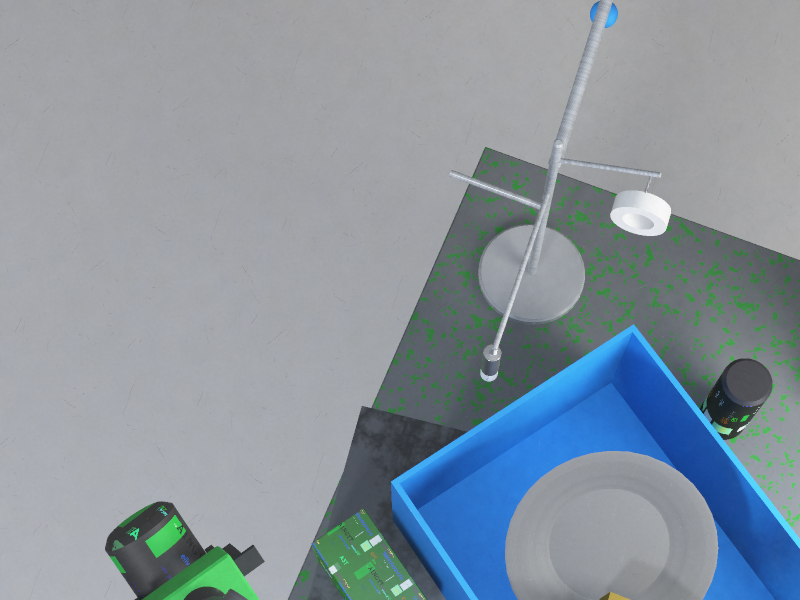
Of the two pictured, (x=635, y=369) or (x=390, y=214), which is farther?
(x=390, y=214)

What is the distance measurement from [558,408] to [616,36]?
123.5 cm

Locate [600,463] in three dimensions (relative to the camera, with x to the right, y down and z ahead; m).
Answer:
(0.193, 0.158, 1.373)

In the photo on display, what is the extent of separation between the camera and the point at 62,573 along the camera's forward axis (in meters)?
2.265

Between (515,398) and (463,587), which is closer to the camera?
(463,587)

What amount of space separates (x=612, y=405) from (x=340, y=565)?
0.365 m

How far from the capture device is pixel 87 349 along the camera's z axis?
2403 millimetres

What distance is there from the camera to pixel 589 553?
1407 millimetres

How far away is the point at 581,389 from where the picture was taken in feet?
5.099

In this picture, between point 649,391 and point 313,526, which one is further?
point 313,526

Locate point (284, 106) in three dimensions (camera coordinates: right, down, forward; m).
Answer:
(-0.208, -0.349, 2.571)

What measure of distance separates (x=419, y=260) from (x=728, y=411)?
1.018 m

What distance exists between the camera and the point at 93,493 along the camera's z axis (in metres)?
2.312

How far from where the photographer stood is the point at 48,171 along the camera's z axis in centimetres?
252.6

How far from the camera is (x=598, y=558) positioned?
1.408 metres

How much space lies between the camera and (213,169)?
2525 mm

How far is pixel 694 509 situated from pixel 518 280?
0.281 m
